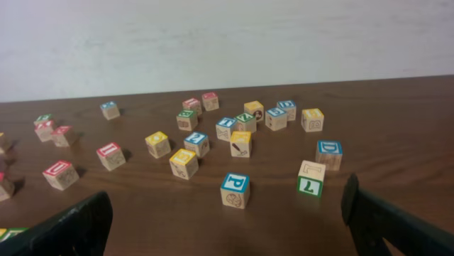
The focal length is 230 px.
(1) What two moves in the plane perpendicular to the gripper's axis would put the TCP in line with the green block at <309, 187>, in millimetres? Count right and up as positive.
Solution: [107, -121]
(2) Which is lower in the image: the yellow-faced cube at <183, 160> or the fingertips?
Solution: the fingertips
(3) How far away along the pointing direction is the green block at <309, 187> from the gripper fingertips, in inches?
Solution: 6.4
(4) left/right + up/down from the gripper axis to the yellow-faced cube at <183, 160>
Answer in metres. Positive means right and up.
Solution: [-0.061, -0.112]
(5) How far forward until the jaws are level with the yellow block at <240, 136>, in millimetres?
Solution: 260
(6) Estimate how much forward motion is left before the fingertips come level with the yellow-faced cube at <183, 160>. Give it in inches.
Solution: 8.4
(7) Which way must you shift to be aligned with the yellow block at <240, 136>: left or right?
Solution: right
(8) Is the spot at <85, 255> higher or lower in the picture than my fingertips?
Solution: lower
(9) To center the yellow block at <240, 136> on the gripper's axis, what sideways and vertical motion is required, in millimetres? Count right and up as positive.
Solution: [23, -96]
